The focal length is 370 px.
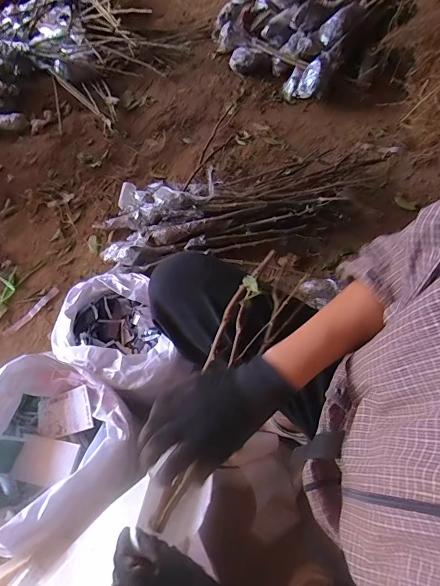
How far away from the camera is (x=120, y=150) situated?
1.27 metres

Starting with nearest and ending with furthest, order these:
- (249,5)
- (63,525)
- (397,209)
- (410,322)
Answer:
(410,322)
(63,525)
(397,209)
(249,5)

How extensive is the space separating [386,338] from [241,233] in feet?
2.33

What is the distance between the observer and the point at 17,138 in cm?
128.7

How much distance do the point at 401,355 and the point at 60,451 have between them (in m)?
0.61

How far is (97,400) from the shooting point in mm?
670

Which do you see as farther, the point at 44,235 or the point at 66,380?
the point at 44,235

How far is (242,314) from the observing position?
538 millimetres

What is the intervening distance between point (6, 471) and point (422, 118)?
57.19 inches

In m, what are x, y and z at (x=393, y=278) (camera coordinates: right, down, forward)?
(0.188, -0.016, 0.403)

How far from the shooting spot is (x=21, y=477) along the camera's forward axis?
677 millimetres

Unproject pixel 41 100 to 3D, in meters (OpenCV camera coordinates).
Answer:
(-0.646, -0.695, 1.346)

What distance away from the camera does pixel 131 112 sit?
4.399 ft

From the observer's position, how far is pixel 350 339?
42.7cm

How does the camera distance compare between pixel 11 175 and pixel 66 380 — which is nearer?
pixel 66 380

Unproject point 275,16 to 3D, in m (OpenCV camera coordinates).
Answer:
(0.205, -1.024, 1.378)

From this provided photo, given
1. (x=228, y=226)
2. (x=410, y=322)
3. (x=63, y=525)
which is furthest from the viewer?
(x=228, y=226)

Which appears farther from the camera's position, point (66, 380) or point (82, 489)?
point (66, 380)

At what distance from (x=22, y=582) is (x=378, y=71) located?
184.2 centimetres

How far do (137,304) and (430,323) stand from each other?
0.65m

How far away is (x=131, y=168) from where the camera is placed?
1240mm

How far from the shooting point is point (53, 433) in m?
0.69

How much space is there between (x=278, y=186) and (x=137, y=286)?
503 millimetres
